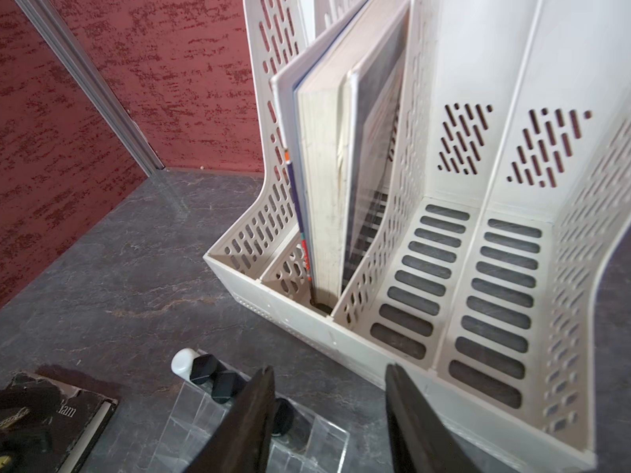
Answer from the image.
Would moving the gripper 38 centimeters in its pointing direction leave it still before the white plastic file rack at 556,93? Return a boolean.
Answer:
False
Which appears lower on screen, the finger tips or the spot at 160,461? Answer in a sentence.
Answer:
In the image, the spot at 160,461 appears lower than the finger tips.
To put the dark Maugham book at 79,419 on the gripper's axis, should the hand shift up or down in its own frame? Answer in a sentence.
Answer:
To aim directly at the dark Maugham book at 79,419, the end effector must shift, in its own frame, down.
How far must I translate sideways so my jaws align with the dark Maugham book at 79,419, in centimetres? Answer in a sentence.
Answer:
The side-to-side move that centers the gripper on the dark Maugham book at 79,419 is 24.9 centimeters left.
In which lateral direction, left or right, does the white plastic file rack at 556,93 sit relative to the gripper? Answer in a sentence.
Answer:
With respect to the fingers, the white plastic file rack at 556,93 is located on the right.
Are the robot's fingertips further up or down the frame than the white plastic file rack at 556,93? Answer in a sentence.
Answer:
In the frame, the robot's fingertips appear further down.
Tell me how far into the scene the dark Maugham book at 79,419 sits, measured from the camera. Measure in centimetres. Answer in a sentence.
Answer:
From where the picture was taken, the dark Maugham book at 79,419 is about 26.7 centimeters away.
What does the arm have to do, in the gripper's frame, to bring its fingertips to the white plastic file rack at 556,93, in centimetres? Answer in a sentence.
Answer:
Measured from the fingertips in the gripper's frame, the white plastic file rack at 556,93 lies 21.0 centimeters right, 8.4 centimeters up and 21.0 centimeters forward.
